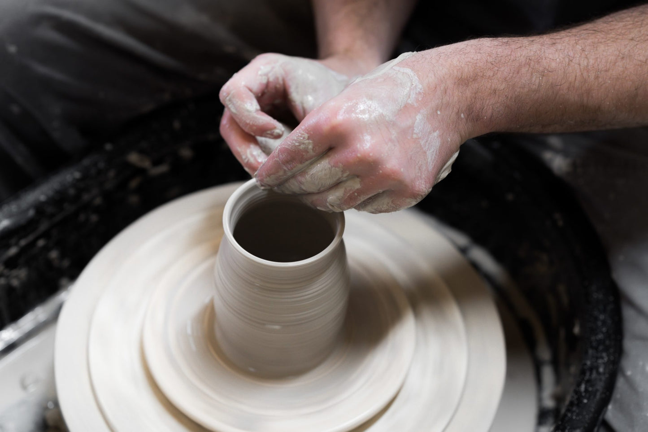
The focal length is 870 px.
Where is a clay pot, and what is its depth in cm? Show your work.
Location: (278, 283)
Edge pixels: (274, 192), (282, 375)
Span in pixels = sqrt((282 - 274)^2 + (375 - 192)^2) = 183 px
True span ≈ 11.5 cm
Depth = focal length * true span / span in pixels = 870 * 11.5 / 183 = 54.7 cm
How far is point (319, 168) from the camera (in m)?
0.515
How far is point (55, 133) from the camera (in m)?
0.771
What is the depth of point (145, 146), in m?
0.717
